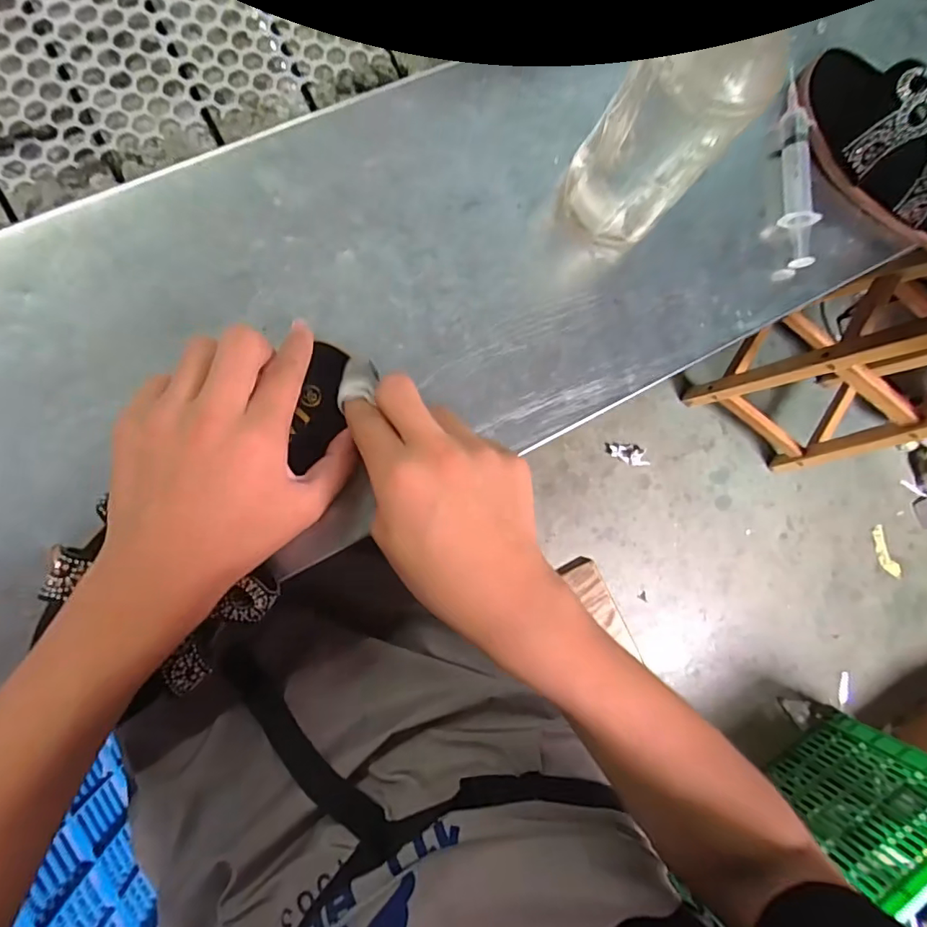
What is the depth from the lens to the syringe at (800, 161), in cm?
37.7
